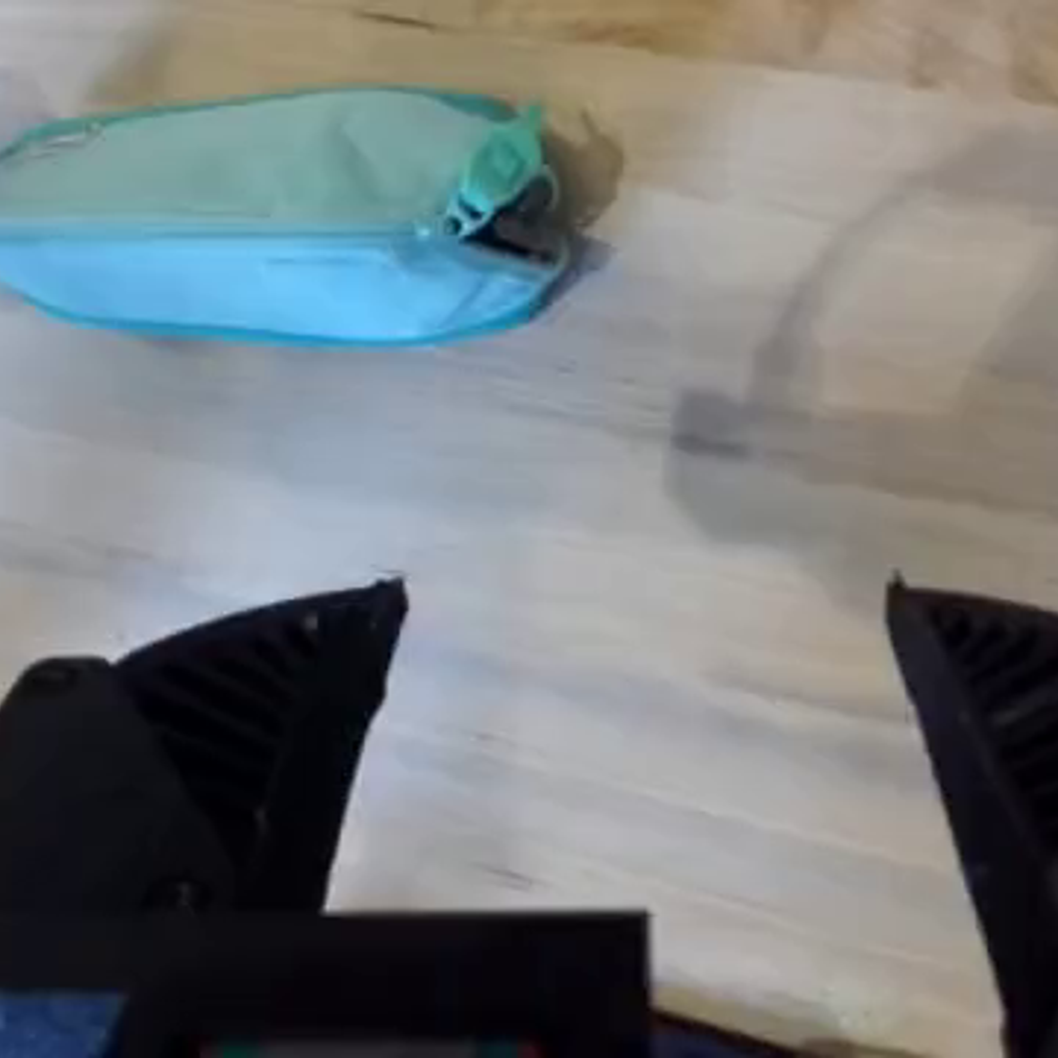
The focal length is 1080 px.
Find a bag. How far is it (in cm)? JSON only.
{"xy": [245, 218], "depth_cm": 32.3}
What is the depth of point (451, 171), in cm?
32.0
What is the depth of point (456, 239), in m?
0.317
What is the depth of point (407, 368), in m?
0.419
